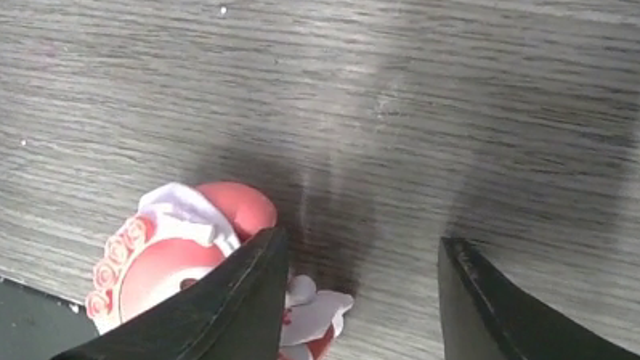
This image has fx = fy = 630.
How much distance separates the camera from the pink-white toy at <182, 232>?
A: 5.6 inches
B: 12.1 inches
A
How far must the arm move sideways so the gripper is aligned with the pink-white toy at <182, 232>?
A: 1.6 inches to the right
B: 1.6 inches to the left
B
